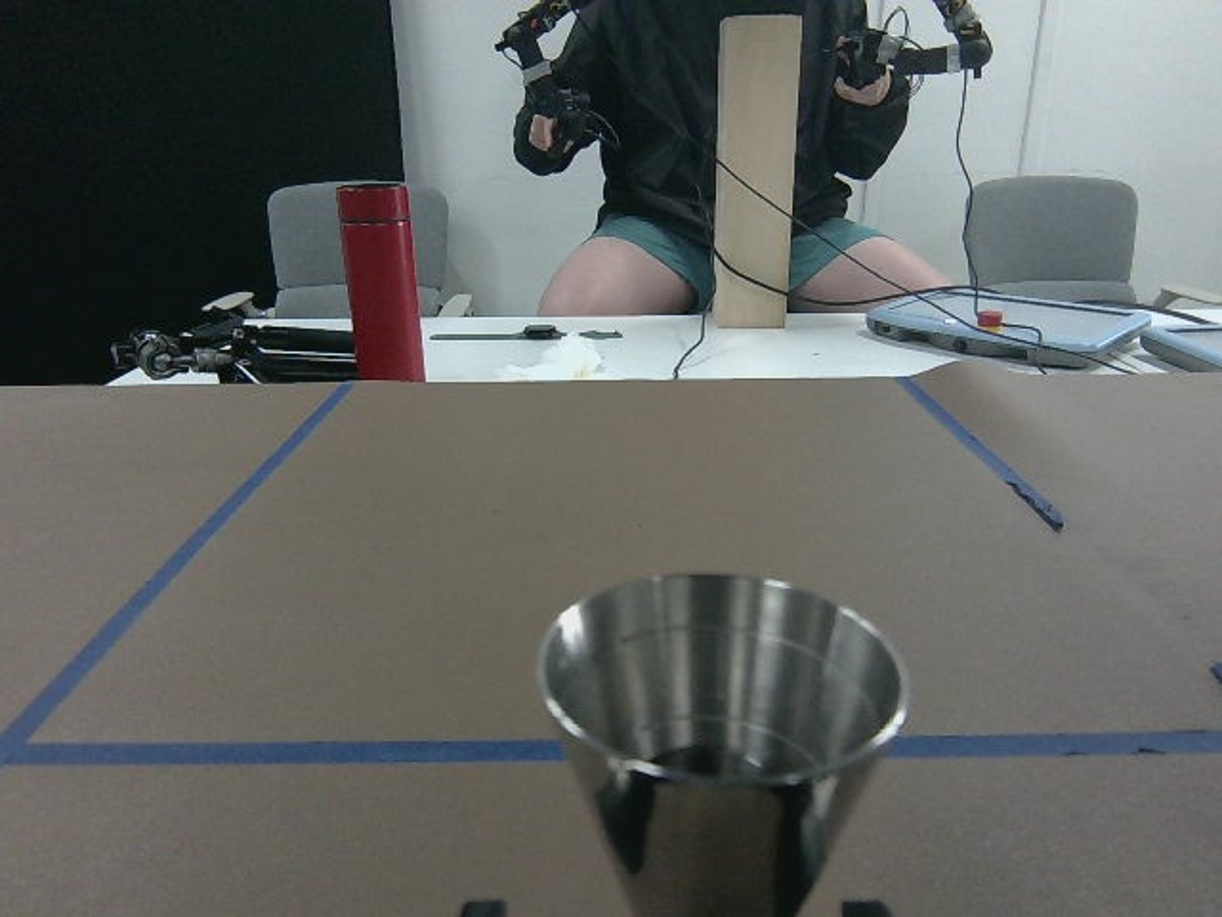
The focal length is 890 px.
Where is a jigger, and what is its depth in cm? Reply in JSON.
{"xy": [728, 707], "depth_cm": 19.1}
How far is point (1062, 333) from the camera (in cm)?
106.3
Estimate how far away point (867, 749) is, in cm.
15.2
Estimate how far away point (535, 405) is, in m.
0.601
